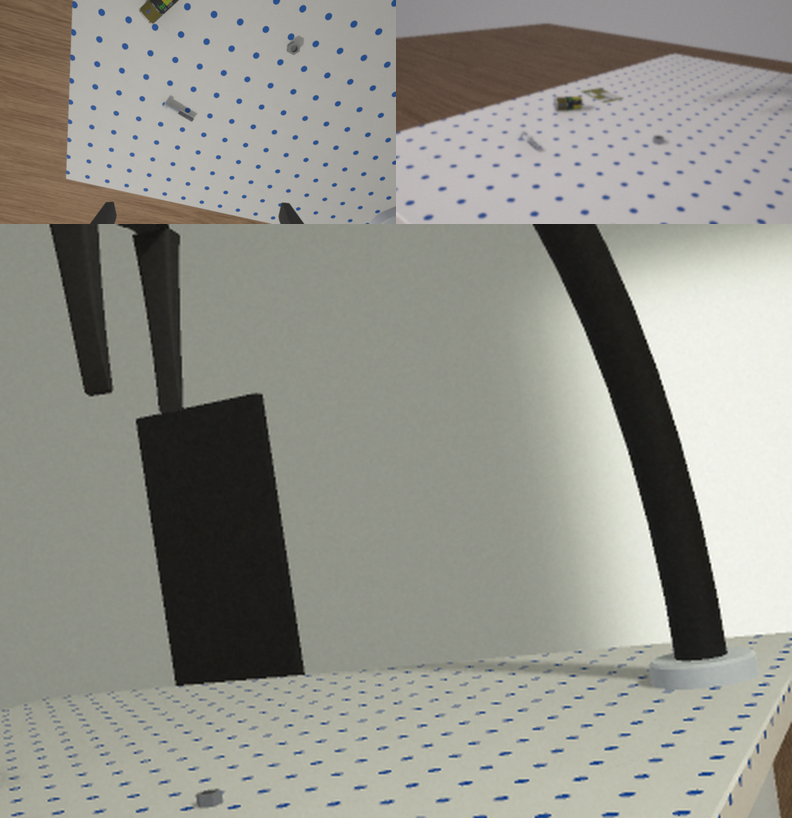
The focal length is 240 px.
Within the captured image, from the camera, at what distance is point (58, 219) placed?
4.726 feet

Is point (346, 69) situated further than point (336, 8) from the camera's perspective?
Yes

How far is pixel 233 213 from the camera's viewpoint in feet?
1.654

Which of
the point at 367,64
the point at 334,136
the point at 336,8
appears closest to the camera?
the point at 336,8

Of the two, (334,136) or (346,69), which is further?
(334,136)

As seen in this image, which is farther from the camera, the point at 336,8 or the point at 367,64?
the point at 367,64

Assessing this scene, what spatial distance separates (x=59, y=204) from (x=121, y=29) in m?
1.396

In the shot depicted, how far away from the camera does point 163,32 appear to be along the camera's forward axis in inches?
13.88

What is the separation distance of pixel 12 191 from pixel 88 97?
1366mm

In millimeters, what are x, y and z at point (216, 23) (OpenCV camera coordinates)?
(26, -126, 345)

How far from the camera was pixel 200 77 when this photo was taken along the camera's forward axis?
38.0 cm

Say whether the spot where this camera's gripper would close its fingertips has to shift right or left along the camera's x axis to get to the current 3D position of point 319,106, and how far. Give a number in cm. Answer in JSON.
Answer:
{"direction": "right", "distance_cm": 19.8}

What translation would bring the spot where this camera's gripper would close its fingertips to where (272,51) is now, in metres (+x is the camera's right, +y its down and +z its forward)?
(0.111, -0.146, 0.218)

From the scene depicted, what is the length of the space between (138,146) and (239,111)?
7.57 inches

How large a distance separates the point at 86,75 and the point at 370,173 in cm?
53.0

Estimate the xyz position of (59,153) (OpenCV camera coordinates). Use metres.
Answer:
(-0.698, 0.207, 1.231)

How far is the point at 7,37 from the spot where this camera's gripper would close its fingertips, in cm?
120.3

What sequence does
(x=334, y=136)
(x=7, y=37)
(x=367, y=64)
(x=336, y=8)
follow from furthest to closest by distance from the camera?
(x=7, y=37), (x=334, y=136), (x=367, y=64), (x=336, y=8)

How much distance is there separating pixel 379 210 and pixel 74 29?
2.116 feet

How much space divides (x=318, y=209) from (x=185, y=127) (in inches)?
12.74

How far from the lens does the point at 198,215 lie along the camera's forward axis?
4.564 feet

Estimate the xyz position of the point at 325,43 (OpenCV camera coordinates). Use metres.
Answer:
(0.185, -0.099, 0.353)

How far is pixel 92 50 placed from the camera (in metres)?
0.367

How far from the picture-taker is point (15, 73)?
1.056m

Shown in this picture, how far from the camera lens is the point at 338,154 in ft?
1.425

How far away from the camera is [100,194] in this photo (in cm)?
134.4
